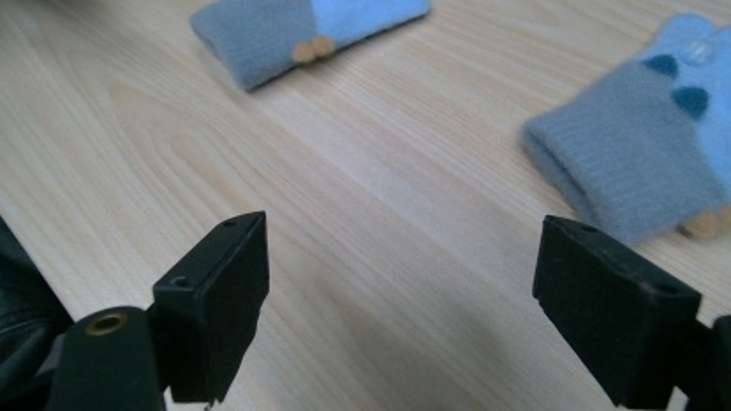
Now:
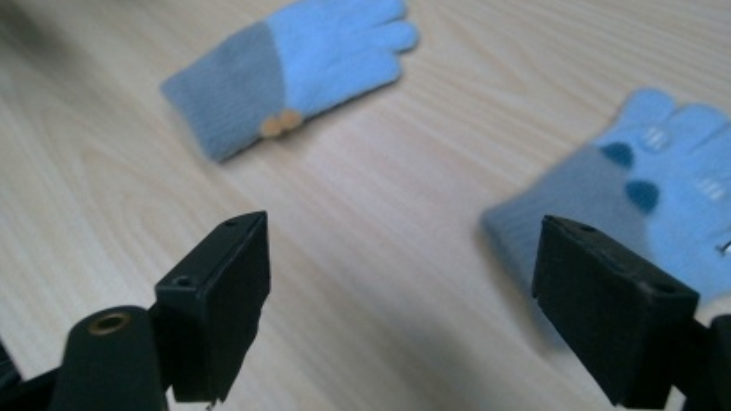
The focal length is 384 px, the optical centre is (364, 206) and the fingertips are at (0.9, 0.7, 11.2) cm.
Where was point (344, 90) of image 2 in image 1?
[375, 21]
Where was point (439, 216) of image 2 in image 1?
[478, 132]
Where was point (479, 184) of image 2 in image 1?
[517, 104]
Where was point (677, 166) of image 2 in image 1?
[723, 78]
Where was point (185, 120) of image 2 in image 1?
[215, 52]
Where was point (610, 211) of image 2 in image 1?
[656, 119]
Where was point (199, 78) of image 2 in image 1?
[230, 9]
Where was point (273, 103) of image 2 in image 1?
[305, 30]
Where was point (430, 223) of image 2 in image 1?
[469, 139]
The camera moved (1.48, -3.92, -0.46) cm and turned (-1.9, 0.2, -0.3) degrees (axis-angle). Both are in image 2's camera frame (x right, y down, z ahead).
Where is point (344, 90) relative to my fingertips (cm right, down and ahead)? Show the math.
Same point in image 1: (375, 21)
Lens distortion: small
Corrected for the turn = (375, 21) rotated by (1.9, -0.2, 0.3) degrees = (375, 5)
Disparity in y = 5 − 90 = -85 px
Pixels from centre = 5 − 206 = -201 px
Depth = (focal length × move down − pixels from centre × move ahead) / disparity = (384 × (-3.92) − (-201) × (-0.46)) / (-85) = (-1505.28 − 92.46) / (-85) = -1597.74 / (-85) = 18.8 cm
Right of the camera = (x − centre x) × depth / focal length = (344 − 364) × 18.8 / 384 = -1.0 cm
Down from the camera = (y − centre y) × depth / focal length = (90 − 206) × 18.8 / 384 = -5.7 cm
From the fingertips = (right, down, depth) − fingertips = (-1.0, -5.7, 18.8) − (0.9, 0.7, 11.2) = (-1.9, -6.4, 7.6) cm
Between the fingers? no
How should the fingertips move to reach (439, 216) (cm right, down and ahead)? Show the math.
Same point in image 1: (478, 132)
Lens distortion: small
Corrected for the turn = (478, 132) rotated by (1.9, -0.2, 0.3) degrees = (478, 119)
Disparity in y = 119 − 216 = -97 px
Pixels from centre = 119 − 206 = -87 px
Depth = (focal length × move down − pixels from centre × move ahead) / disparity = (384 × (-3.92) − (-87) × (-0.46)) / (-97) = (-1505.28 − 40.02) / (-97) = -1545.3 / (-97) = 15.9 cm
Right of the camera = (x − centre x) × depth / focal length = (439 − 364) × 15.9 / 384 = 3.1 cm
Down from the camera = (y − centre y) × depth / focal length = (216 − 206) × 15.9 / 384 = 0.4 cm
From the fingertips = (right, down, depth) − fingertips = (3.1, 0.4, 15.9) − (0.9, 0.7, 11.2) = (2.2, -0.3, 4.7) cm
Between the fingers? no
